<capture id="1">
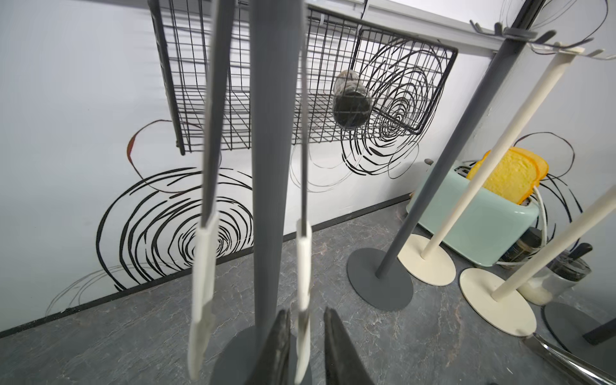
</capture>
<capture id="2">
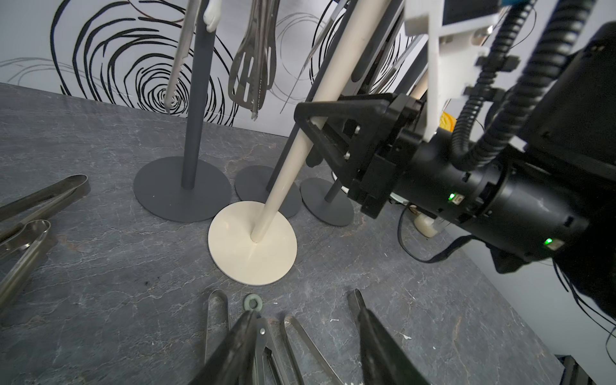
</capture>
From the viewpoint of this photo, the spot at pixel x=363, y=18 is 14.4 cm away.
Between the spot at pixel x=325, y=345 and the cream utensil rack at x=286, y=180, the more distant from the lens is the spot at pixel x=325, y=345.
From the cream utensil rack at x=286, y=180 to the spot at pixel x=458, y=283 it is 52.0 cm.
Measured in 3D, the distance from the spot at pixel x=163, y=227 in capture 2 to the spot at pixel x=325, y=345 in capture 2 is 26.6 cm.
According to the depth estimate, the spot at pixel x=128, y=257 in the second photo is 25.4 cm from the camera.
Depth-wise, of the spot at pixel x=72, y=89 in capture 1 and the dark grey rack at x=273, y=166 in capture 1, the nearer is the dark grey rack at x=273, y=166 in capture 1.
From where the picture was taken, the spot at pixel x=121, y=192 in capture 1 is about 31.6 cm away.
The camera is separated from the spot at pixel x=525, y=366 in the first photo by 36.8 cm.
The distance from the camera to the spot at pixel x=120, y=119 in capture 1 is 27.0 cm.
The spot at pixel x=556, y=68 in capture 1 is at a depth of 28.3 cm.
